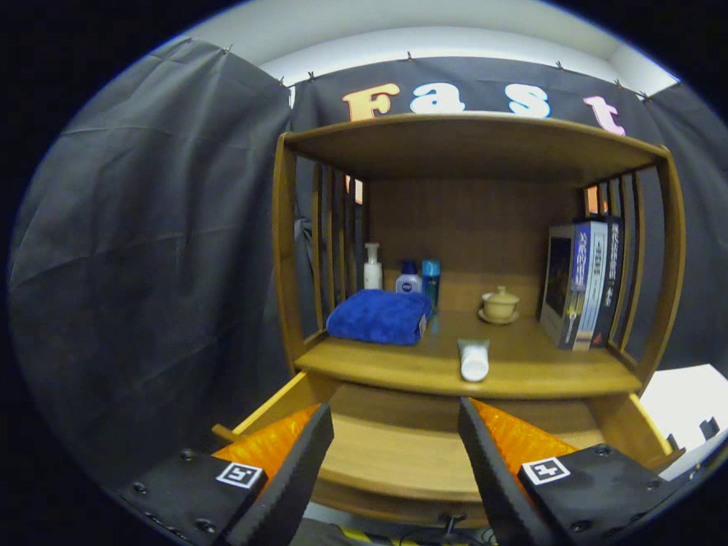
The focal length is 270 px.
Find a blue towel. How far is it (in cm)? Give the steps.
Position in the image: (376, 317)
Edge pixels: (332, 312), (424, 320)
Size in pixels = sqrt((424 - 332)**2 + (320 - 312)**2) = 92 px
Real size ~ 18.7 cm
Depth = focal length * real size / size in pixels = 270 * 18.7 / 92 = 54.9 cm
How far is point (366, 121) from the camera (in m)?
0.302
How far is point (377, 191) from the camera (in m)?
0.671
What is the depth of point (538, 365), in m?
0.382
